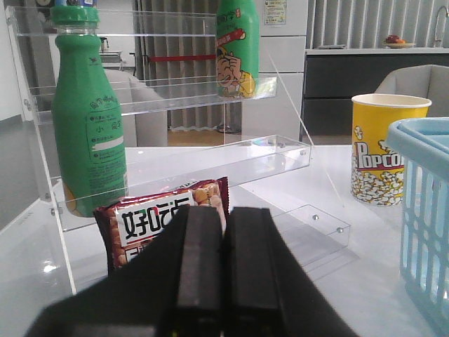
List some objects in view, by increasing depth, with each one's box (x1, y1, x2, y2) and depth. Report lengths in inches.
1. light blue plastic basket: [387, 117, 449, 336]; 11.8 in
2. brown snack bag: [94, 177, 229, 273]; 12.7 in
3. green bottle: [51, 6, 126, 217]; 12.8 in
4. green bottle: [216, 0, 260, 98]; 18.9 in
5. yellow popcorn cup: [351, 93, 431, 206]; 22.6 in
6. beige chair: [375, 65, 449, 117]; 61.6 in

